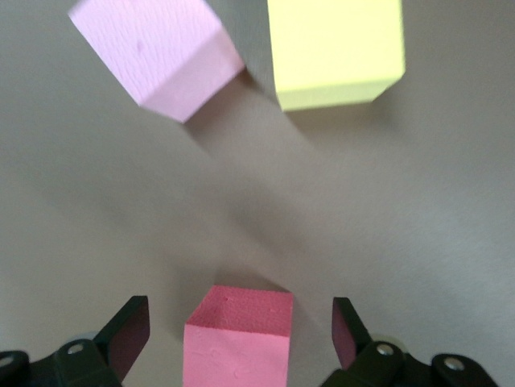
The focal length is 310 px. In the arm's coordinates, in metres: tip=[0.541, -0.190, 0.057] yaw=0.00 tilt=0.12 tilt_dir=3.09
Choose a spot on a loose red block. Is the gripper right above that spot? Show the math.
Loose red block: at (237, 343)
Where the gripper would land: (256, 275)
Gap right in the picture ~ -0.002 m
Gap up in the picture ~ -0.019 m
Picture right, in the arm's axes = (cos(yaw), sin(yaw)) = (cos(0.00), sin(0.00)) = (1.000, 0.000)
Picture up, in the arm's axes = (-sin(yaw), cos(yaw)) = (0.000, 1.000)
Move = gap right * picture right + gap up * picture up = -0.002 * (1.000, 0.000) + (-0.019) * (0.000, 1.000) = (-0.002, -0.019) m
Goal = tip + move = (0.541, -0.190) + (-0.002, -0.019) = (0.539, -0.209) m
Distance to move = sqrt((-0.002)**2 + (-0.019)**2) = 0.019 m
Lined up (within 0.02 m)? 0.019 < 0.02, so yes
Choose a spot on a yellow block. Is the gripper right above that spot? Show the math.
Yellow block: at (334, 48)
Where the gripper would land: (256, 275)
Gap right in the picture ~ 0.048 m
Gap up in the picture ~ 0.131 m
Picture right, in the arm's axes = (cos(yaw), sin(yaw)) = (cos(0.00), sin(0.00)) = (1.000, 0.000)
Picture up, in the arm's axes = (-sin(yaw), cos(yaw)) = (0.000, 1.000)
Move = gap right * picture right + gap up * picture up = 0.048 * (1.000, 0.000) + 0.131 * (0.000, 1.000) = (0.048, 0.131) m
Goal = tip + move = (0.541, -0.190) + (0.048, 0.131) = (0.589, -0.059) m
Distance to move = sqrt(0.048**2 + 0.131**2) = 0.140 m
Lined up (within 0.02 m)? 0.140 >= 0.02, so no
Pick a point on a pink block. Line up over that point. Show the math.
Pink block: at (156, 53)
Where the gripper would land: (256, 275)
Gap right in the picture ~ -0.040 m
Gap up in the picture ~ 0.135 m
Picture right, in the arm's axes = (cos(yaw), sin(yaw)) = (cos(0.00), sin(0.00)) = (1.000, 0.000)
Picture up, in the arm's axes = (-sin(yaw), cos(yaw)) = (0.000, 1.000)
Move = gap right * picture right + gap up * picture up = -0.040 * (1.000, 0.000) + 0.135 * (0.000, 1.000) = (-0.040, 0.135) m
Goal = tip + move = (0.541, -0.190) + (-0.040, 0.135) = (0.501, -0.055) m
Distance to move = sqrt((-0.040)**2 + 0.135**2) = 0.141 m
Lined up before the move (within 0.02 m)? 0.141 >= 0.02, so no
